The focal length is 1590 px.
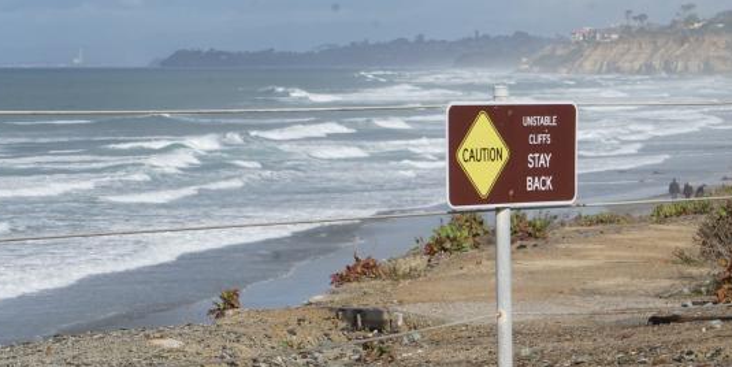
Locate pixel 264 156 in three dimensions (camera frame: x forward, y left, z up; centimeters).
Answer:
(4561, 288, 76)

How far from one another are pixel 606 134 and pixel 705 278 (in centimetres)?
3981

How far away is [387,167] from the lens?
41.5 meters

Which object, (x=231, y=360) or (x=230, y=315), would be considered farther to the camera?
(x=230, y=315)

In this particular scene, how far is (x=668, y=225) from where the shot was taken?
19334 mm

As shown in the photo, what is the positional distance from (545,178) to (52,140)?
49080 millimetres

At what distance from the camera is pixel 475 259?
665 inches

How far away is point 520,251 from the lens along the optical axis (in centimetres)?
1735

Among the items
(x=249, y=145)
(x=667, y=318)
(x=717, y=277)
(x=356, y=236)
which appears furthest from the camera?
(x=249, y=145)

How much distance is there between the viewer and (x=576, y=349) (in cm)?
1021

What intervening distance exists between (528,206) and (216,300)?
37.9 feet

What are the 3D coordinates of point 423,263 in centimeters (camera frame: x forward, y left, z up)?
(1696, -61, -85)

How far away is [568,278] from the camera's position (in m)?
14.9

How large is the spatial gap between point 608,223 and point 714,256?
5.91 metres

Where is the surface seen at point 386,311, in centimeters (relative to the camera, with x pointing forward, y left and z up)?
(1285, -17, -103)

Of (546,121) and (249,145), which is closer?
(546,121)

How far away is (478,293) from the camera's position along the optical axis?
14251mm

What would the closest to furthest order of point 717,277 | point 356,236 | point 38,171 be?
point 717,277 → point 356,236 → point 38,171

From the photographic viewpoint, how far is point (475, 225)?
60.7 ft

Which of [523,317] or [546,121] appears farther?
[523,317]

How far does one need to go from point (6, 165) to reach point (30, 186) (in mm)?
7898

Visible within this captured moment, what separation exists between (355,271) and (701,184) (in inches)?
752

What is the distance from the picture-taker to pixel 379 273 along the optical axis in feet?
52.7
